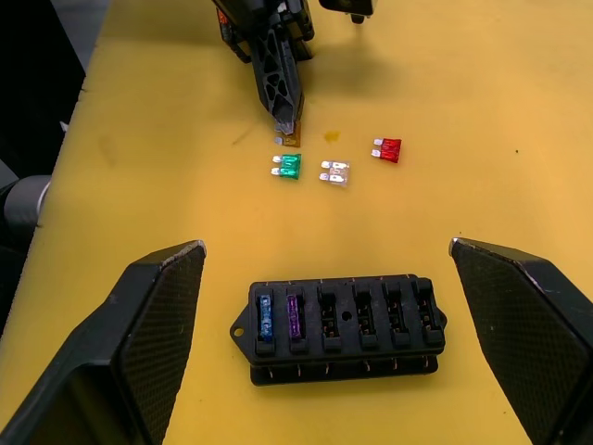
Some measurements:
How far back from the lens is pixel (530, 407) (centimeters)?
about 7.2 cm
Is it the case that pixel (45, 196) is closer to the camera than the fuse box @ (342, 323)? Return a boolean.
false
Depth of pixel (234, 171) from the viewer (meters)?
about 0.233 m
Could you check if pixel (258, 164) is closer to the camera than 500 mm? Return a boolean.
true
